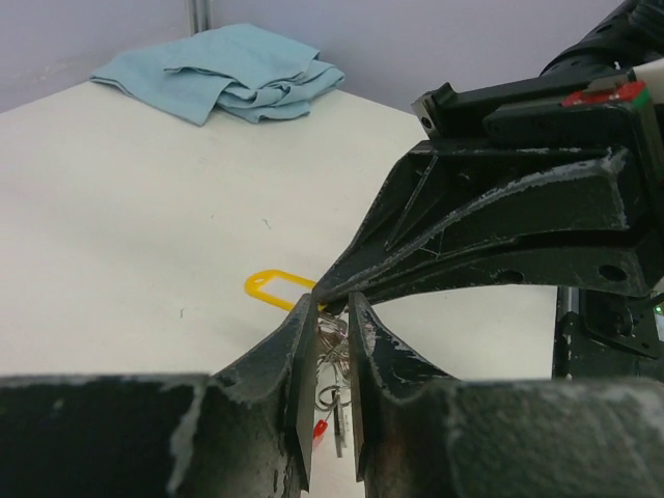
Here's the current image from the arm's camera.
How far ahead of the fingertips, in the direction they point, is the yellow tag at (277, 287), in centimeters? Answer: about 13.1 cm
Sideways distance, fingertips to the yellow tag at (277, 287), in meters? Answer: left by 0.053 m
